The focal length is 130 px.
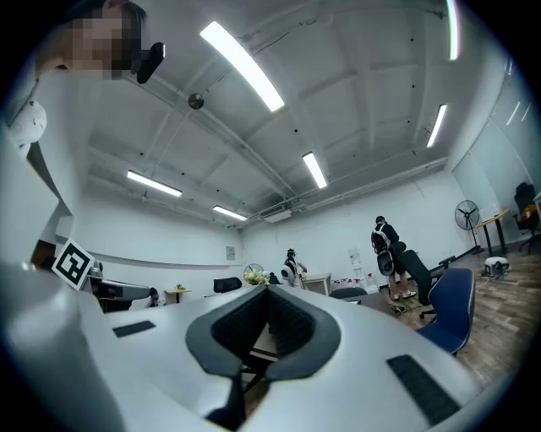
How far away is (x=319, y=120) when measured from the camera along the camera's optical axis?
6.862 ft

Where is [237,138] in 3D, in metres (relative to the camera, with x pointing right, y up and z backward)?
(-0.616, 1.535, -2.120)

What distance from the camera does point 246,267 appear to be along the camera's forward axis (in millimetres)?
5036

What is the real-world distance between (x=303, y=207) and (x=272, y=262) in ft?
7.329

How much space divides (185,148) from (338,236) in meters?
4.357

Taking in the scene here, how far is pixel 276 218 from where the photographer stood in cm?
430.9

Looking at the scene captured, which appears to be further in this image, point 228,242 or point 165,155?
point 228,242

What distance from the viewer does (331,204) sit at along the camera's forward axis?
148.36 inches

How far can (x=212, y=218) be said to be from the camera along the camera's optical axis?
407.1cm

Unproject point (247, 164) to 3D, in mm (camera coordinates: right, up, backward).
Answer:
(-497, 1215, -2639)

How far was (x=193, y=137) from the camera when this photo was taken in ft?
6.387

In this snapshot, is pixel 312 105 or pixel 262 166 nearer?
pixel 312 105

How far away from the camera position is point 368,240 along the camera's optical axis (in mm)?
2924

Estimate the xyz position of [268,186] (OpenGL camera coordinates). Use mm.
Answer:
(-48, 987, -3675)

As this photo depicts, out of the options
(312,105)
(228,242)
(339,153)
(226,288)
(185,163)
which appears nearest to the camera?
(226,288)

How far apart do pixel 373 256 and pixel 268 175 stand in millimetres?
3471

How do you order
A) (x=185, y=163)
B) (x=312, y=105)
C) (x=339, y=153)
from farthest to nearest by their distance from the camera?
(x=339, y=153) → (x=185, y=163) → (x=312, y=105)

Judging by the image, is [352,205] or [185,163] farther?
[352,205]

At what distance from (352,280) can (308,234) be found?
6.035ft

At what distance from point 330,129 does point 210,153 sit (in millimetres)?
2632

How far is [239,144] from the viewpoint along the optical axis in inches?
91.88

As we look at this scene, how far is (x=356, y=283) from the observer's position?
2.455 m

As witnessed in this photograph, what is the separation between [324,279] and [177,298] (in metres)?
3.891
